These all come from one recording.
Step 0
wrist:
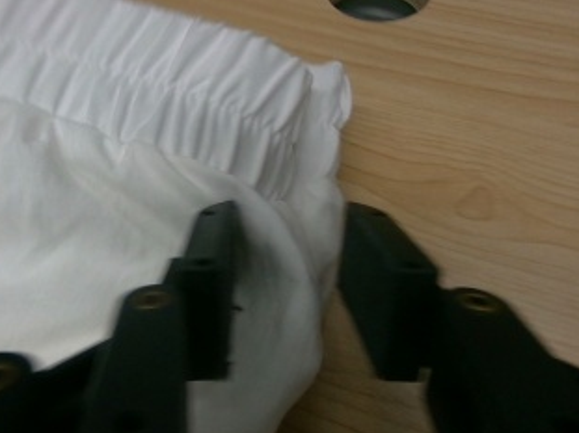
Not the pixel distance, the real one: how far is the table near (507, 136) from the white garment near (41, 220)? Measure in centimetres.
17 cm

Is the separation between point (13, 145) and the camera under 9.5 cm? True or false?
False

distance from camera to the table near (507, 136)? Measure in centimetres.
16 cm

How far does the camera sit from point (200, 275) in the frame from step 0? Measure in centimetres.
7 cm

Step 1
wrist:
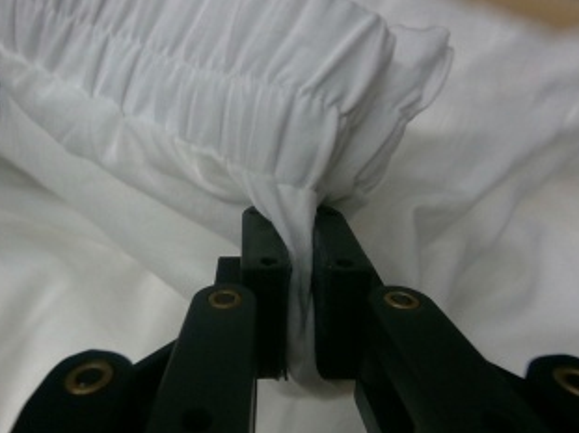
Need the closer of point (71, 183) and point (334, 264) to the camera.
Point (334, 264)

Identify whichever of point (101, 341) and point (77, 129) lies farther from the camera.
Point (101, 341)

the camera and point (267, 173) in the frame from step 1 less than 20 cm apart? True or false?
True

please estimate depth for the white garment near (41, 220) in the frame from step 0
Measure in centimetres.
12 cm

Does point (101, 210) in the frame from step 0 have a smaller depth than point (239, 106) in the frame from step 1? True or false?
False

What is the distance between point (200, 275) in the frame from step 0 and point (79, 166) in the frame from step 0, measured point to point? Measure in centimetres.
9 cm

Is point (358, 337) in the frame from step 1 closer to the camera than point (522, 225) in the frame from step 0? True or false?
True

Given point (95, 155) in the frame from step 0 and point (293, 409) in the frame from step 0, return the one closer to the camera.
Point (293, 409) in the frame from step 0

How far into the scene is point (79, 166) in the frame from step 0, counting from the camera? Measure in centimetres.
14 cm

